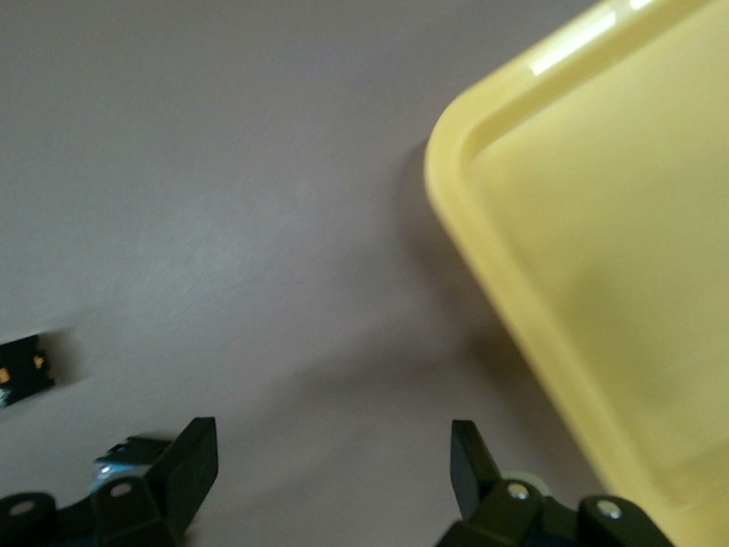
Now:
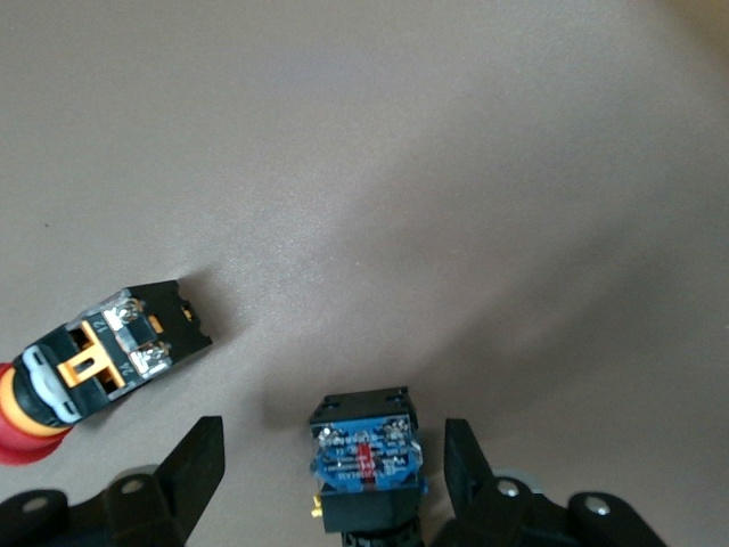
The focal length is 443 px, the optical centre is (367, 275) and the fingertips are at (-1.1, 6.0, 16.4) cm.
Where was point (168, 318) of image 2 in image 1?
[17, 368]
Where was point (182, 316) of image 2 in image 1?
[32, 365]
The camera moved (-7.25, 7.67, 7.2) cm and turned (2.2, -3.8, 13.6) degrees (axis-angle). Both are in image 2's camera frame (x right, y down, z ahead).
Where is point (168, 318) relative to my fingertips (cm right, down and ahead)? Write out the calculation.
In image 1: (17, 368)
Lens distortion: small
Without the rotation = (17, 368) rotated by (-2.2, 3.8, -13.6) degrees = (90, 455)
Parallax in y = 455 - 318 = 137 px
Pixels from centre = 455 - 275 = 180 px
Depth = (focal length * move down - pixels from centre * move ahead) / parallax = (443 * 7.67 - 180 * 7.2) / 137 = (3397.81 - 1296) / 137 = 2101.81 / 137 = 15.3 cm
Right of the camera = (x - centre x) * depth / focal length = (168 - 367) * 15.3 / 443 = -6.9 cm
Down from the camera = (y - centre y) * depth / focal length = (318 - 275) * 15.3 / 443 = 1.5 cm
From the fingertips = (right, down, depth) - fingertips = (-6.9, 1.5, 15.3) - (-1.1, 6.0, 16.4) = (-5.8, -4.5, -1.1) cm
If I closed now, would that point be between the fingertips? no
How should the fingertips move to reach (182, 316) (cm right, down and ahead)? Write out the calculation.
In image 1: (32, 365)
Lens distortion: small
Without the rotation = (32, 365) rotated by (-2.2, 3.8, -13.6) degrees = (103, 449)
Parallax in y = 449 - 316 = 133 px
Pixels from centre = 449 - 275 = 174 px
Depth = (focal length * move down - pixels from centre * move ahead) / parallax = (443 * 7.67 - 174 * 7.2) / 133 = (3397.81 - 1252.8) / 133 = 2145.01 / 133 = 16.1 cm
Right of the camera = (x - centre x) * depth / focal length = (182 - 367) * 16.1 / 443 = -6.7 cm
Down from the camera = (y - centre y) * depth / focal length = (316 - 275) * 16.1 / 443 = 1.5 cm
From the fingertips = (right, down, depth) - fingertips = (-6.7, 1.5, 16.1) - (-1.1, 6.0, 16.4) = (-5.6, -4.5, -0.3) cm
If I closed now, would that point be between the fingertips? no
